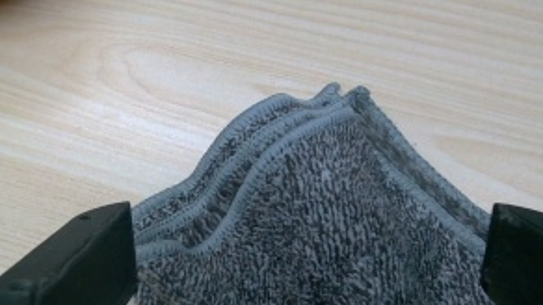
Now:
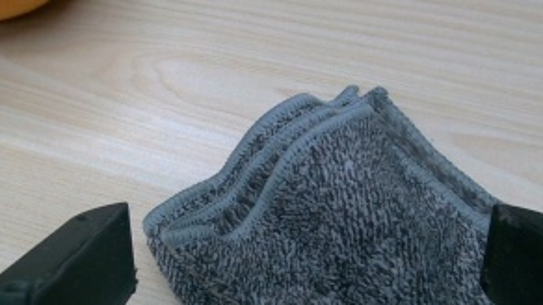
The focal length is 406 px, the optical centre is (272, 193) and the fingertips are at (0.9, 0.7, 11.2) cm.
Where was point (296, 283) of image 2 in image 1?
[269, 300]
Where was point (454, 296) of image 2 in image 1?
out of view
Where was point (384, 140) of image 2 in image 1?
[364, 145]
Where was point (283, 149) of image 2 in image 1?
[256, 156]
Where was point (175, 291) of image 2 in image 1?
out of view
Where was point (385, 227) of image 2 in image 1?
[363, 244]
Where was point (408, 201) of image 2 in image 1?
[387, 214]
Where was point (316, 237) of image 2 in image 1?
[290, 252]
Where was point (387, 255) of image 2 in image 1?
[364, 275]
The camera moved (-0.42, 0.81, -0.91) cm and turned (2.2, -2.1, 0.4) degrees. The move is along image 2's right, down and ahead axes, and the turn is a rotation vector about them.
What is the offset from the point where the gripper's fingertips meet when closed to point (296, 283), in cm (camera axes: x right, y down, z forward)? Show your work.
In image 1: (269, 300)
Lens distortion: small
With the camera's turn undone = (269, 300) rotated by (-2.2, 2.1, -0.4) degrees = (285, 317)
Disparity in y = 317 - 283 = 34 px
Pixels from centre = 317 - 193 = 124 px
Depth = (focal length * move down - pixels from centre * move ahead) / disparity = (406 * 0.81 - 124 * (-0.91)) / 34 = (328.86 - (-112.84)) / 34 = 441.7 / 34 = 13.0 cm
Right of the camera = (x - centre x) * depth / focal length = (296 - 272) * 13.0 / 406 = 0.8 cm
Down from the camera = (y - centre y) * depth / focal length = (283 - 193) * 13.0 / 406 = 2.9 cm
From the fingertips = (right, down, depth) - fingertips = (0.8, 2.9, 13.0) - (0.9, 0.7, 11.2) = (-0.1, 2.2, 1.8) cm
Between the fingers? no
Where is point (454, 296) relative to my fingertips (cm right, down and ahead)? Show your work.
In image 1: out of view, so can't triangulate
Depth: about 11.6 cm
Right of the camera = (x - centre x) * depth / focal length = (454 - 272) * 11.6 / 406 = 5.2 cm
Down from the camera = (y - centre y) * depth / focal length = (296 - 193) * 11.6 / 406 = 2.9 cm
From the fingertips = (right, down, depth) - fingertips = (5.2, 2.9, 11.6) - (0.9, 0.7, 11.2) = (4.3, 2.2, 0.4) cm
Between the fingers? no
